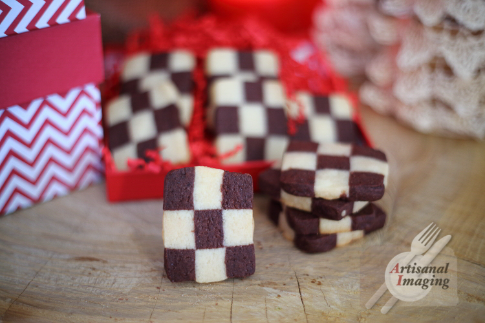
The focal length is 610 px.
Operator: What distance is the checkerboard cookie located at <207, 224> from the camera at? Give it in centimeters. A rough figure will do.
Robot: 27
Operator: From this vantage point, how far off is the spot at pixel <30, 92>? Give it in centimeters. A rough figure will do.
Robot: 30
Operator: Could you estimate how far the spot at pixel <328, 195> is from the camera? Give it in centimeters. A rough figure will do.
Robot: 29
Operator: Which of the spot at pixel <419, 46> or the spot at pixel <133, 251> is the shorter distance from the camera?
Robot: spot at pixel <133, 251>
